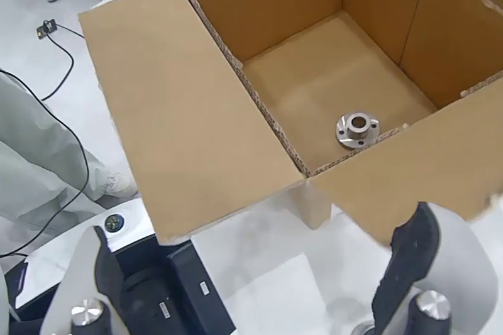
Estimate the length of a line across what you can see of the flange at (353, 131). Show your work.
Physical size ≈ 5.8 cm
Opposite edges: (335, 131), (380, 131)
Size in pixels = 380 − 335 = 45 px
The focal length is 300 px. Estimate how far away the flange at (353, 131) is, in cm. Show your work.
Depth = focal length × physical size / size in pixels = 300 × 5.8 / 45 = 38.7 cm
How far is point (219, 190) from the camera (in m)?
0.231
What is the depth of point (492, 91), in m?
0.219
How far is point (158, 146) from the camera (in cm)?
24.7
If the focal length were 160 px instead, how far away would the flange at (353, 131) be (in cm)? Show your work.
Depth = focal length × physical size / size in pixels = 160 × 5.8 / 45 = 20.6 cm
